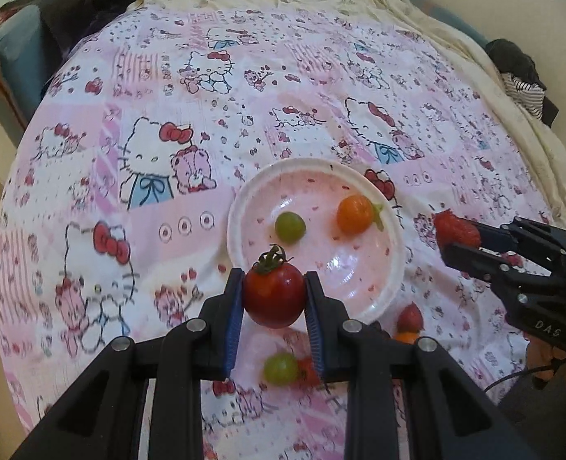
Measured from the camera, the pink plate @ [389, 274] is 26.0 cm away.
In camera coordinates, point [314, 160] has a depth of 29.1 cm.
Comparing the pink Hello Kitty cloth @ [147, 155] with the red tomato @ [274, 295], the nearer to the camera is the red tomato.
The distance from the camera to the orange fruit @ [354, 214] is 26.4 cm.
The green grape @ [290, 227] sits 25.1 cm from the camera.
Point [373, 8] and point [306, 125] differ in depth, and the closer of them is point [306, 125].
